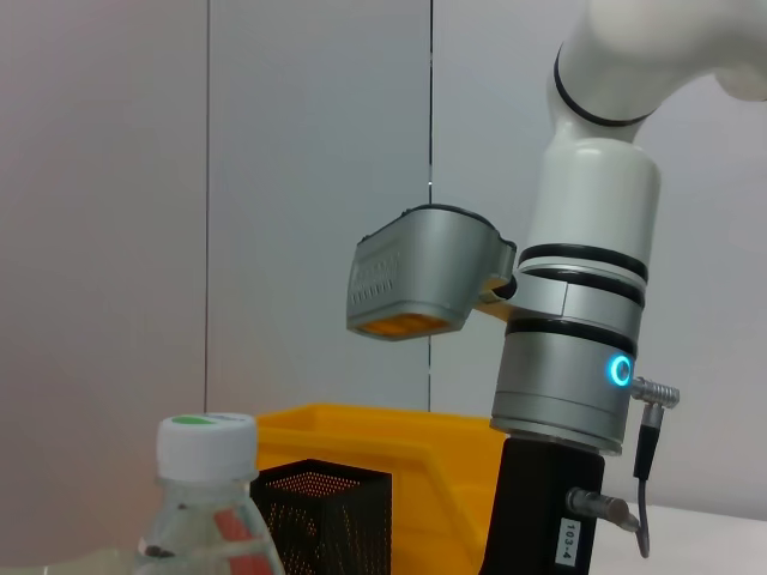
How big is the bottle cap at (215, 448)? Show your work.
True size ≈ 3.1 cm
Endpoints: (157, 448), (255, 448)
Size in the image = 255 − 157 = 98 px
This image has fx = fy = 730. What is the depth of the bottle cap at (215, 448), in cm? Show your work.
Distance from the camera = focal length × true size / size in the image = 730 × 3.1 / 98 = 23.1 cm
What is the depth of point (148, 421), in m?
0.581
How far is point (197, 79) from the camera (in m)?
0.630
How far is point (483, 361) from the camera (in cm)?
93.6
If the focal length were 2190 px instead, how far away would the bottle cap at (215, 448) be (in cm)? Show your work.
Distance from the camera = focal length × true size / size in the image = 2190 × 3.1 / 98 = 69.3 cm
